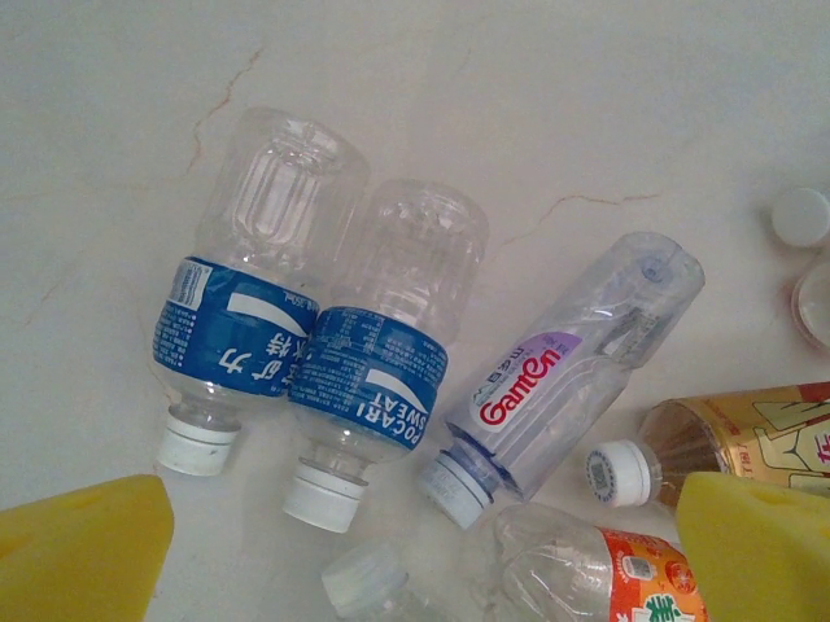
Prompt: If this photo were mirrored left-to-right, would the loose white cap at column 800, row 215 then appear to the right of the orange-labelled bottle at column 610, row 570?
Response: No

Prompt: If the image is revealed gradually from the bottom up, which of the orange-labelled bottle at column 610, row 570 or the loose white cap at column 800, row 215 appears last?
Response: The loose white cap

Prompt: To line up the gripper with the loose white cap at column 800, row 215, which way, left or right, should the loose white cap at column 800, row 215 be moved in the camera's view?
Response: Left

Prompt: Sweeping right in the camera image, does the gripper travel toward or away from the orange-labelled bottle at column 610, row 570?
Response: Toward

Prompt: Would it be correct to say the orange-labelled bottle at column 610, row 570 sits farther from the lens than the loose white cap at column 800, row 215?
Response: No

